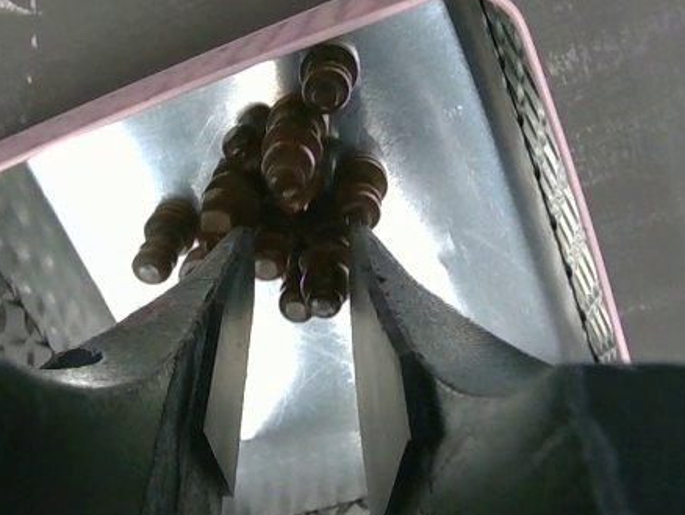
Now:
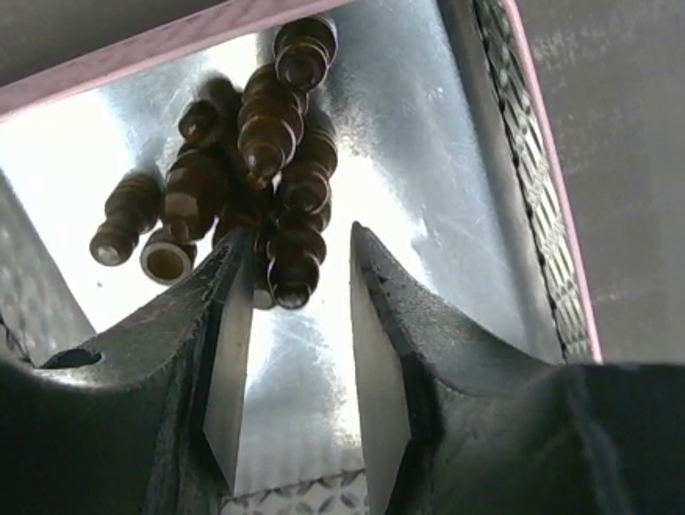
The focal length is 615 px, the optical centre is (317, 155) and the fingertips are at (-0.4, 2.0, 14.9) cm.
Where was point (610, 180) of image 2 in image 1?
[633, 190]
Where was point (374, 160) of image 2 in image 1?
[399, 177]
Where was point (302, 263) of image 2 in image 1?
[333, 273]
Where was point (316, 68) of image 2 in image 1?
[340, 90]
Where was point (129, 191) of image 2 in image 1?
[167, 214]
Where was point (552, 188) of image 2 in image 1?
[572, 198]
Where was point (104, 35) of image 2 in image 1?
[142, 67]
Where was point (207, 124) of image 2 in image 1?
[250, 147]
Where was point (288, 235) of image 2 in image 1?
[320, 248]
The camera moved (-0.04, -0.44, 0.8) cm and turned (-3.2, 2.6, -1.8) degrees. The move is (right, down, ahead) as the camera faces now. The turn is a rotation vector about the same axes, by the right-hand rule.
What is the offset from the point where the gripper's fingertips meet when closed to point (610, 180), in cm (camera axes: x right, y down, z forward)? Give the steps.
In image 1: (633, 190)
Lens distortion: small
With the camera's turn undone = (633, 190) rotated by (3.2, -2.6, 1.8) degrees = (597, 164)
Parallax in y = 164 − 180 = -16 px
Pixels from centre = 164 − 155 = 9 px
Depth = (focal length × move down − pixels from centre × move ahead) ÷ parallax = (615 × (-0.44) − 9 × 0.8) ÷ (-16) = (-270.6 − 7.2) ÷ (-16) = -277.8 ÷ (-16) = 17.4 cm
Right of the camera = (x − centre x) × depth ÷ focal length = (610 − 317) × 17.4 ÷ 615 = 8.3 cm
Down from the camera = (y − centre y) × depth ÷ focal length = (180 − 155) × 17.4 ÷ 615 = 0.7 cm
From the fingertips = (right, down, depth) − fingertips = (8.3, 0.7, 17.4) − (-0.4, 2.0, 14.9) = (8.7, -1.3, 2.5) cm
If I closed now, would that point be between the fingertips? no
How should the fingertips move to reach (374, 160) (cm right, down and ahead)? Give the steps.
In image 1: (399, 177)
Lens distortion: small
With the camera's turn undone = (399, 177) rotated by (3.2, -2.6, 1.8) degrees = (371, 145)
Parallax in y = 145 − 160 = -15 px
Pixels from centre = 145 − 155 = -10 px
Depth = (focal length × move down − pixels from centre × move ahead) ÷ parallax = (615 × (-0.44) − (-10) × 0.8) ÷ (-15) = (-270.6 − (-8)) ÷ (-15) = -262.6 ÷ (-15) = 17.5 cm
Right of the camera = (x − centre x) × depth ÷ focal length = (374 − 317) × 17.5 ÷ 615 = 1.6 cm
Down from the camera = (y − centre y) × depth ÷ focal length = (160 − 155) × 17.5 ÷ 615 = 0.1 cm
From the fingertips = (right, down, depth) − fingertips = (1.6, 0.1, 17.5) − (-0.4, 2.0, 14.9) = (2.0, -1.9, 2.6) cm
If I closed now, would that point be between the fingertips? no
